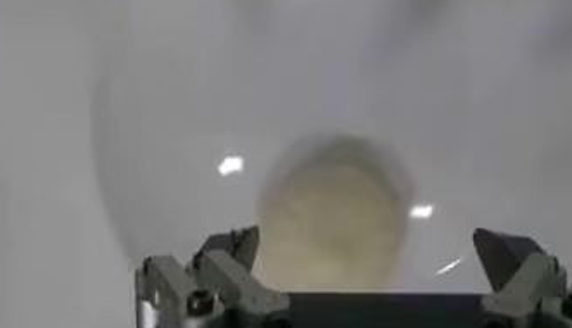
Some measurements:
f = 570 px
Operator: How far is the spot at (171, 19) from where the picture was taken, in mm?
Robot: 316
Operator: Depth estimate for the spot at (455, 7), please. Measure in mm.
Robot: 315
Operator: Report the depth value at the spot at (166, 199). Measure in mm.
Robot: 339
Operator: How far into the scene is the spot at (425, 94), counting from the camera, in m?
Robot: 0.327
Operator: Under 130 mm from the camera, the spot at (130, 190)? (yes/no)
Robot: no
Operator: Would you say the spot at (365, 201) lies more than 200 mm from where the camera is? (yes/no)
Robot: yes
